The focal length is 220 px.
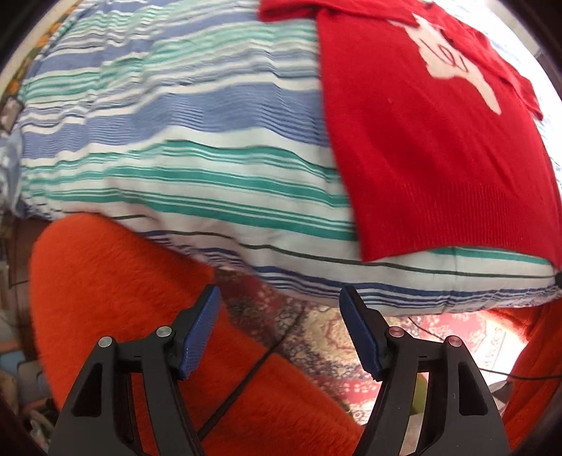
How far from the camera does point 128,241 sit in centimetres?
13.4

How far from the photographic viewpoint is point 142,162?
12.4 centimetres

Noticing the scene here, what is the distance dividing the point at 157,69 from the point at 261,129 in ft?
0.621

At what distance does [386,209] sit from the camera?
0.119 metres

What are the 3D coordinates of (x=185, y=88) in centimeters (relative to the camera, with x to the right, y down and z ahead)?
(-8.5, -12.9, 15.3)

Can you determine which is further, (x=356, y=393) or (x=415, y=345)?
(x=356, y=393)

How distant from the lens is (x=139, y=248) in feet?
0.448

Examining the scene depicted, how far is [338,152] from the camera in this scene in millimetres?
127

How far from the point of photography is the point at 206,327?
0.286 feet

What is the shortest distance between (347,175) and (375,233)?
39 millimetres

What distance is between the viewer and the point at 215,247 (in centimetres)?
13.4

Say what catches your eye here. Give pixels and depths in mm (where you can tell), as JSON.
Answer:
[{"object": "small red sweater", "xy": [432, 147], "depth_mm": 119}, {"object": "black cable", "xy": [246, 382]}, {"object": "striped bedcover", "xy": [169, 147], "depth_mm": 126}]

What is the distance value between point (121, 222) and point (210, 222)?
8.5cm

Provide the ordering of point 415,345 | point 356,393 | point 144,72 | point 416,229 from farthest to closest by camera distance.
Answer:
point 356,393, point 144,72, point 416,229, point 415,345

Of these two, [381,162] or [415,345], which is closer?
[415,345]

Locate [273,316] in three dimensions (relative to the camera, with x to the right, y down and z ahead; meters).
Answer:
(-0.017, 0.243, 0.570)

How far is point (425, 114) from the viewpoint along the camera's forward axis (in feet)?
0.402

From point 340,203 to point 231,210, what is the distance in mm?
64
